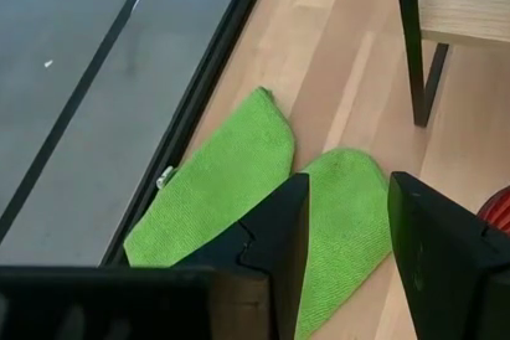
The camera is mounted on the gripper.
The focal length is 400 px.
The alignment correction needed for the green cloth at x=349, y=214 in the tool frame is 19 millimetres right and 140 millimetres down.
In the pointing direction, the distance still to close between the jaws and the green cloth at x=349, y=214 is 205 millimetres.
